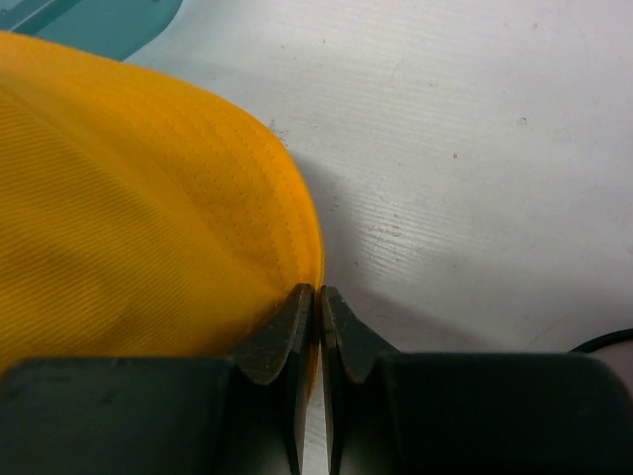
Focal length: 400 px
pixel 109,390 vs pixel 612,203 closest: pixel 109,390
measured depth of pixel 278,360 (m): 0.078
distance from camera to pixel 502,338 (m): 0.206
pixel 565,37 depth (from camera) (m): 0.212
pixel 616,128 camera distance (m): 0.202
